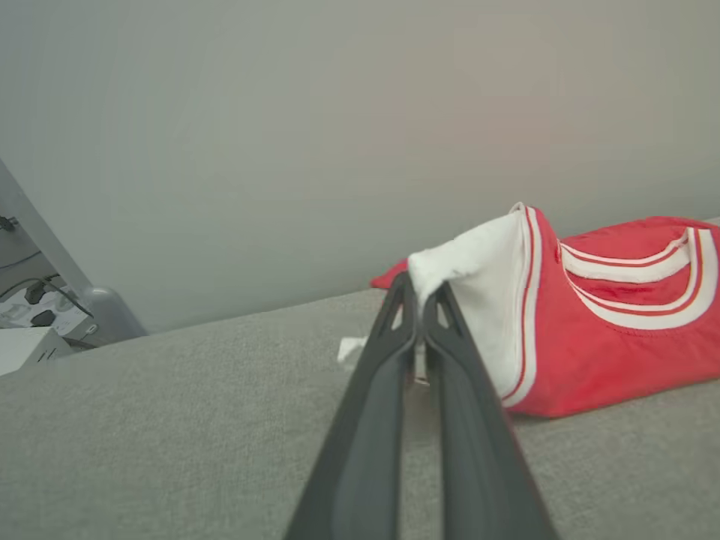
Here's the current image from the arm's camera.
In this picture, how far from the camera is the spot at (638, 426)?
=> 0.185 meters.
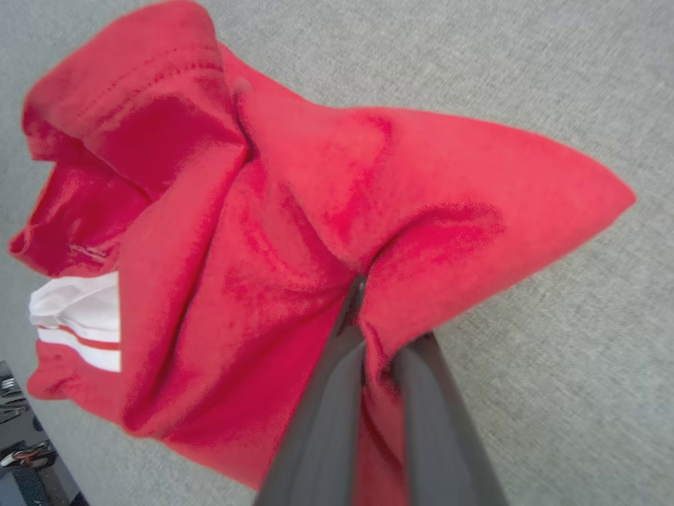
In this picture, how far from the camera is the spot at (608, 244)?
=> 0.120 meters.
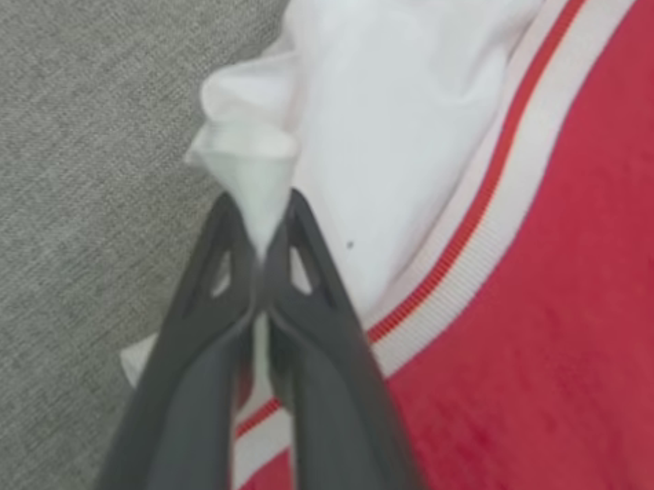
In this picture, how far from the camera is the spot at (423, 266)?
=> 0.153 meters.
